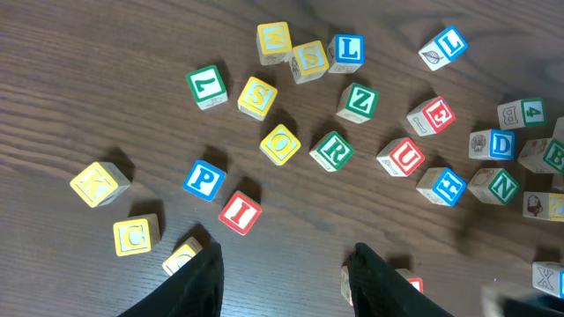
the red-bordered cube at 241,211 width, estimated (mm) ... 30
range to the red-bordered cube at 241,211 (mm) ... 267
